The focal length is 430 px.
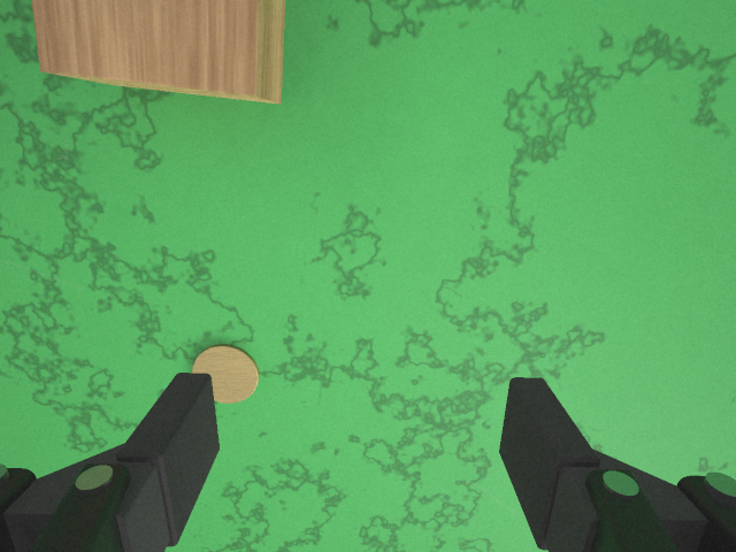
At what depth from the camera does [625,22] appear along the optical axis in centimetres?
11.8

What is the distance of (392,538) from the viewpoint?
177 mm

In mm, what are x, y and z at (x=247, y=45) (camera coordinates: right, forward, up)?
(-26, 93, 50)

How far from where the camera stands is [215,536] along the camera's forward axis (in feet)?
0.580

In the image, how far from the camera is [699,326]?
146mm

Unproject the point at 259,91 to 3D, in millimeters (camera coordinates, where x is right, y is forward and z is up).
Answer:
(-25, 98, 42)

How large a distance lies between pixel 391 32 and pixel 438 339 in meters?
0.096

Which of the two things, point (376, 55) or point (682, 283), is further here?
point (682, 283)

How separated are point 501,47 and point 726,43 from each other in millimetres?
62

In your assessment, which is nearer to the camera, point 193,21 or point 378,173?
point 193,21

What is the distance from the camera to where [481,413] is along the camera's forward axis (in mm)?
158

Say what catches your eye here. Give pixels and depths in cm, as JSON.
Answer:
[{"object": "coin", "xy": [228, 372], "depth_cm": 15.0}]

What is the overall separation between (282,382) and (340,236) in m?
0.058

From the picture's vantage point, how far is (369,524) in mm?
175

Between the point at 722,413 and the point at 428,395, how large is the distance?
0.108 meters

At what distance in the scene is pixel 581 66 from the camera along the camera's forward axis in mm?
121

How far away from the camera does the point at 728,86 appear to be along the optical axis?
0.123 meters

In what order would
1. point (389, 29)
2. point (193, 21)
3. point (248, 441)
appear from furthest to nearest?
point (248, 441) → point (389, 29) → point (193, 21)
